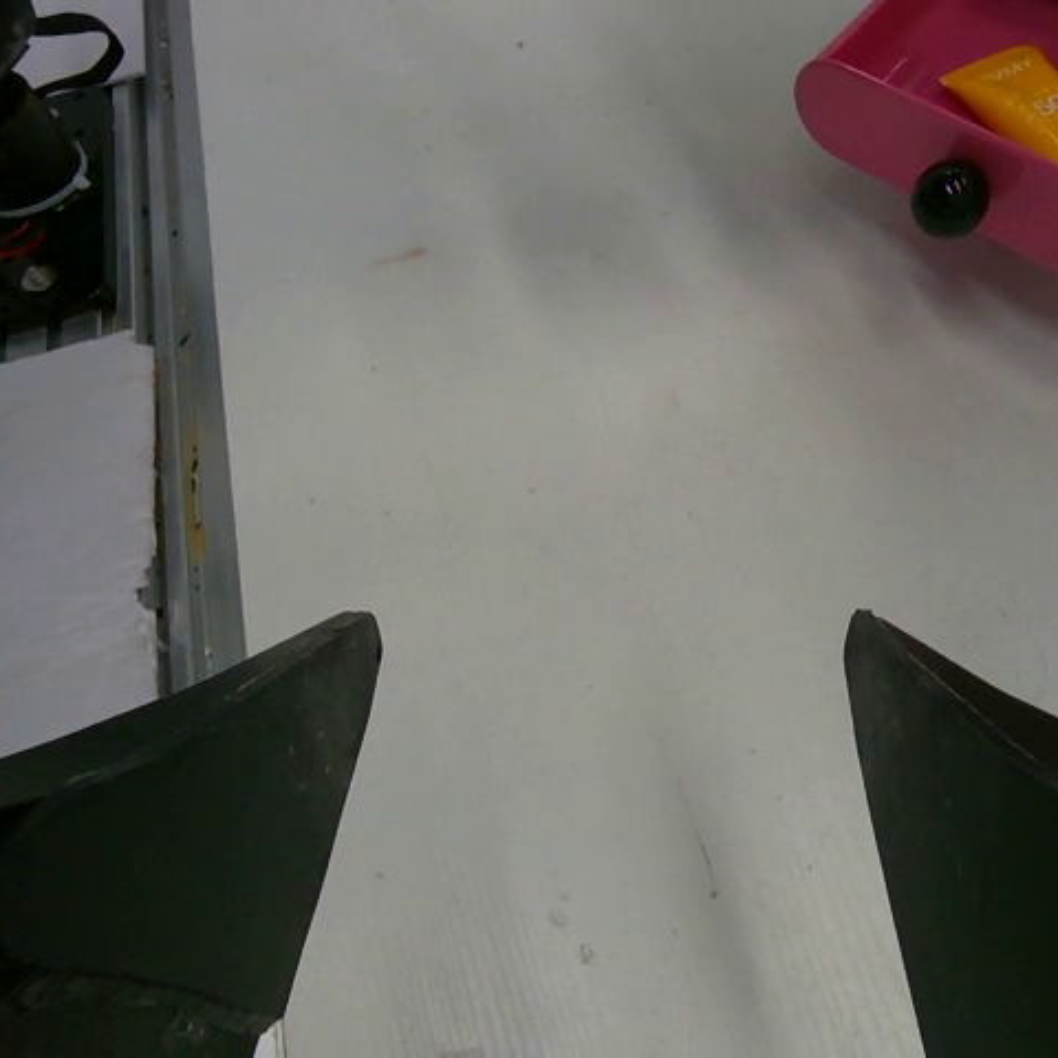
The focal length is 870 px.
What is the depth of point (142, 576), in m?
0.380
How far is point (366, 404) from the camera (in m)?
0.418
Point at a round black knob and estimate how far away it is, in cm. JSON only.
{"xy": [946, 199], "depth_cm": 33.8}
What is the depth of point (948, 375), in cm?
39.7
